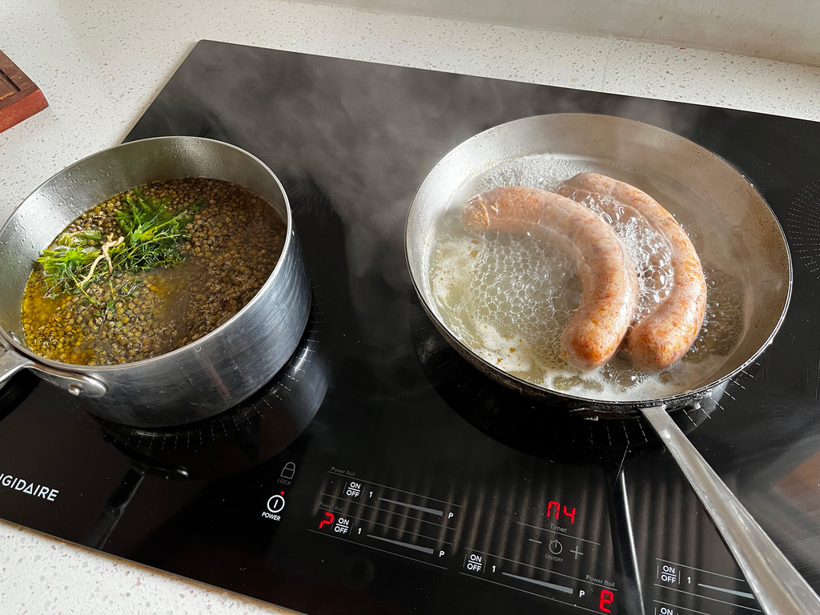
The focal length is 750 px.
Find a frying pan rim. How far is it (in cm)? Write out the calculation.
Location: (575, 398)
Endpoints: (404, 250), (775, 335)
Apparent size = √((775 - 404)² + (335 - 250)²) = 381 px
Physical size ≈ 23.7 cm
Distance from the camera = focal length × physical size / apparent size = 750 × 23.7 / 381 = 46.7 cm
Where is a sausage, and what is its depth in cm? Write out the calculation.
Location: (685, 284)
Endpoints: (621, 181), (684, 353)
Apparent size = √((684 - 621)² + (353 - 181)²) = 183 px
Physical size ≈ 12.9 cm
Distance from the camera = focal length × physical size / apparent size = 750 × 12.9 / 183 = 52.9 cm
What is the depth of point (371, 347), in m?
0.574
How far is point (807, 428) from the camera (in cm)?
51.9
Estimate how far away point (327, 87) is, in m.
0.765
